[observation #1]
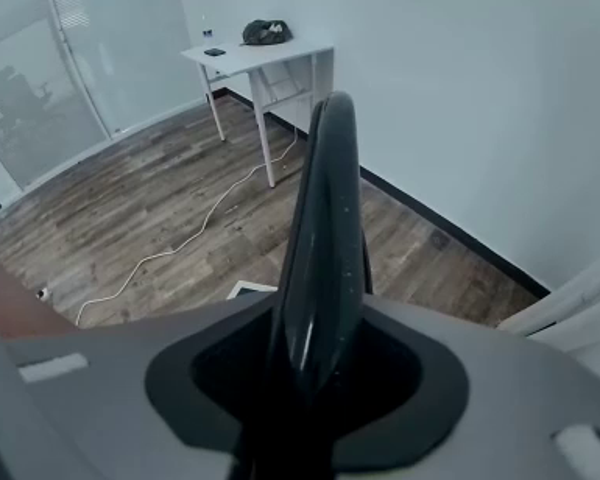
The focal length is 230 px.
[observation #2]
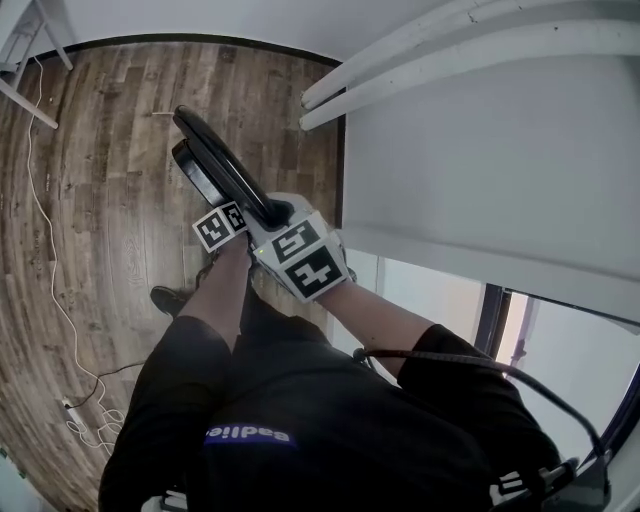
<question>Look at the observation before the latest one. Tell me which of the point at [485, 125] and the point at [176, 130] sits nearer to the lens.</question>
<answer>the point at [485, 125]</answer>
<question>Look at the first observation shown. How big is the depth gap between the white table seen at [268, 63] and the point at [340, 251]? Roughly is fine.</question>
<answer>about 76 cm</answer>
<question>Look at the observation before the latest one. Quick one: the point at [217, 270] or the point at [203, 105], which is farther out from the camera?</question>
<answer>the point at [203, 105]</answer>
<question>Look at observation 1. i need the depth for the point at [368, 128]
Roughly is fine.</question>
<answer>about 116 cm</answer>
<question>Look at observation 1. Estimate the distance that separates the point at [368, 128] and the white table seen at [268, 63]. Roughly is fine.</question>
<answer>about 64 cm</answer>
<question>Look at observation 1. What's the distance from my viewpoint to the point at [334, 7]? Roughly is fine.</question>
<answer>about 77 cm</answer>
